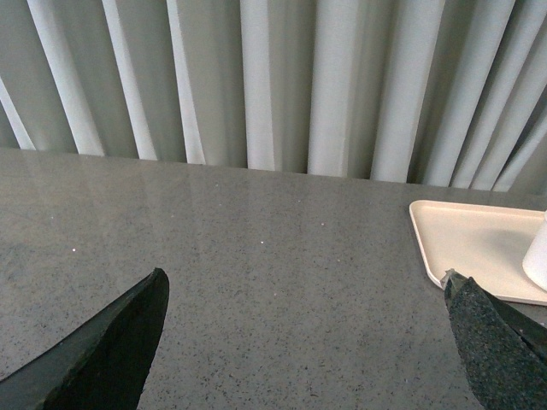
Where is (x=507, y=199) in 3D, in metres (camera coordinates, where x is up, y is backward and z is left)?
(0.020, -0.635, -0.440)

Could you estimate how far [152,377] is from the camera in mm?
319

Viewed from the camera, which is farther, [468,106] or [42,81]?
[42,81]

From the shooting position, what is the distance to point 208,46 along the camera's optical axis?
0.608 m

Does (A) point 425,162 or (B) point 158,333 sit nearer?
(B) point 158,333

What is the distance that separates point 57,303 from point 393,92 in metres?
0.589

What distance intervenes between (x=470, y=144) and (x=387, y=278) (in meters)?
0.339

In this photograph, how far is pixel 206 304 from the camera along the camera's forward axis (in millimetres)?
400

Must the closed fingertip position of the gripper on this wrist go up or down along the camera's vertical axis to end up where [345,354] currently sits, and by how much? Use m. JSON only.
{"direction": "down", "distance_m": 0.125}

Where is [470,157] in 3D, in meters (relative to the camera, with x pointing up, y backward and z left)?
(0.097, -0.625, -0.365)

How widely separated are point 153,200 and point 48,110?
0.379 metres

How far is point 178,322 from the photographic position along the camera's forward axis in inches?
14.80

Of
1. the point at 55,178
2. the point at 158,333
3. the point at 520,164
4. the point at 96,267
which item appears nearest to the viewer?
the point at 158,333

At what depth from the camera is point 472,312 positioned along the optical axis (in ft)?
0.282

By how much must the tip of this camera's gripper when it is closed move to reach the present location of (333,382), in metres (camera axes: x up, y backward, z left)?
(-0.141, -0.219, -0.049)

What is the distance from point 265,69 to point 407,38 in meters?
0.233

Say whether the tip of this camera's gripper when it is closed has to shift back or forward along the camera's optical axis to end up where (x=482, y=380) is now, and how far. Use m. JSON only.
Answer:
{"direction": "back", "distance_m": 0.018}

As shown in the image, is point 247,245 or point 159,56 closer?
point 247,245

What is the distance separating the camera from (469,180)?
0.658m

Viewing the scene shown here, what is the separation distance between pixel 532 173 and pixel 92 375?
30.82 inches

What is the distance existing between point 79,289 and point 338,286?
0.321 meters

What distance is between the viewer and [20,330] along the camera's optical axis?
365 millimetres

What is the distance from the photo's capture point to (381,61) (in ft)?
1.938

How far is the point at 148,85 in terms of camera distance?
66.9 centimetres

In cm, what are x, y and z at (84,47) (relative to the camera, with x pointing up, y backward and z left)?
(32.0, -66.4, 37.1)

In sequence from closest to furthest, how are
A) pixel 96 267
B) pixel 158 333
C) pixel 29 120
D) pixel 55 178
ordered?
pixel 158 333
pixel 96 267
pixel 55 178
pixel 29 120

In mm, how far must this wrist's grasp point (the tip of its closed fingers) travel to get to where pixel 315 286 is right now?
338
